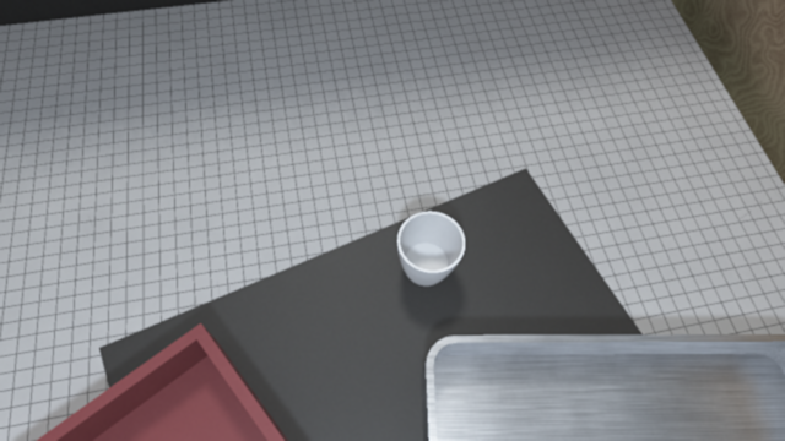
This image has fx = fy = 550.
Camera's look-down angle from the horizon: 63°
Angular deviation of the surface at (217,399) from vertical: 90°
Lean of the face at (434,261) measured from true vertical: 90°
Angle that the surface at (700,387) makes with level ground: 0°
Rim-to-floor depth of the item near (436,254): 4.6 cm
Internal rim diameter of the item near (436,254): 5.3 cm
